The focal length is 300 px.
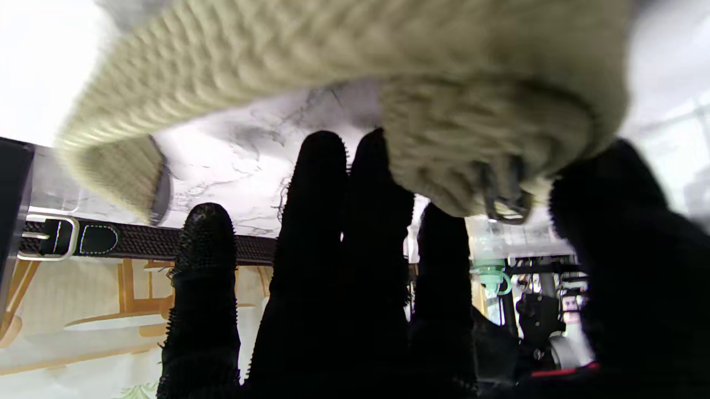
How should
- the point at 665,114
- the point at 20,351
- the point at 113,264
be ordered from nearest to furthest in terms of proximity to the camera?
the point at 665,114
the point at 20,351
the point at 113,264

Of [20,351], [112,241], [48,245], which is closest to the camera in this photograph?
[48,245]

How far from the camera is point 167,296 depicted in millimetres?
636

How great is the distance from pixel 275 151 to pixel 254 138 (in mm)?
16

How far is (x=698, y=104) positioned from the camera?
4.49 inches

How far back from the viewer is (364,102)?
0.111m

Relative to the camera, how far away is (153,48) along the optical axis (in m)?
0.074

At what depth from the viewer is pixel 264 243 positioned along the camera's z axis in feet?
1.360

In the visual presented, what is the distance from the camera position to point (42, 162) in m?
0.155

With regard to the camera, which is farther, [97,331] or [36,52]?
[97,331]

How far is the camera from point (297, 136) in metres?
0.135

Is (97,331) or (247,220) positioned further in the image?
(97,331)

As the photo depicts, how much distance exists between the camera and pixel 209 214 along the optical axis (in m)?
0.101

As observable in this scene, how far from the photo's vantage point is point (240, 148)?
0.478ft

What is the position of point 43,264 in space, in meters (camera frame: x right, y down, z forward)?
(-0.493, 0.100, 0.482)

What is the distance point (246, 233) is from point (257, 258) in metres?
0.042

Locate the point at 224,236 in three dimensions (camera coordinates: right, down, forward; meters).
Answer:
(-0.042, 0.011, 0.102)

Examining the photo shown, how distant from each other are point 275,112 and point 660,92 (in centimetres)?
14.0

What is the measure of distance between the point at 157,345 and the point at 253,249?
38.0 cm

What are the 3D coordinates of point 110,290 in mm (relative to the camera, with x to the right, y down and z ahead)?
(-435, 160, 550)

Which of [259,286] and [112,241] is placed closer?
[112,241]

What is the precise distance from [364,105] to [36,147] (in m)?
0.153
